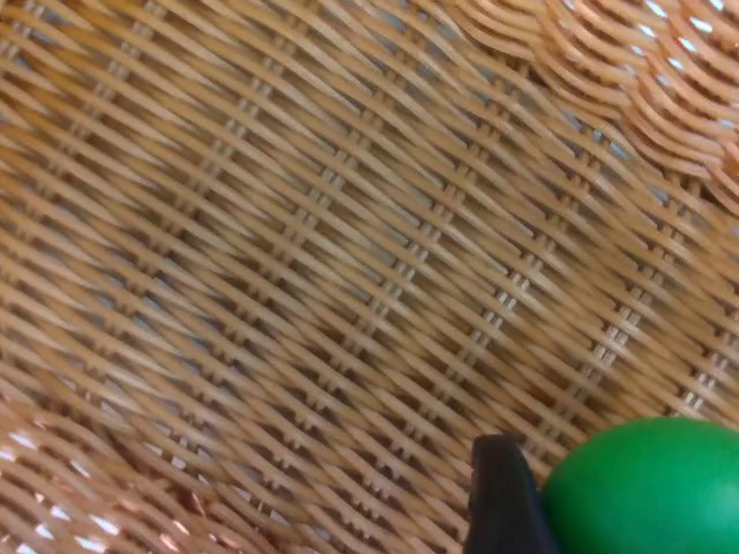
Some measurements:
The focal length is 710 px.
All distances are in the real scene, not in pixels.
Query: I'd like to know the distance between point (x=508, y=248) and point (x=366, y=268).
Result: 3.5 centimeters
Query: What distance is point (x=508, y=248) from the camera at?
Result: 17.1 centimeters
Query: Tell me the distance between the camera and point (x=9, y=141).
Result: 17.0 centimeters
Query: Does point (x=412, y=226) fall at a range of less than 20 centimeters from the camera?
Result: yep
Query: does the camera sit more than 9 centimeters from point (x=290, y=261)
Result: yep
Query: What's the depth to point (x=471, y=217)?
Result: 17.0 centimeters
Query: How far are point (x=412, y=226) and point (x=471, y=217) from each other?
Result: 1.4 centimeters
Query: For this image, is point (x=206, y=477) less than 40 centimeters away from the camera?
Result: yep
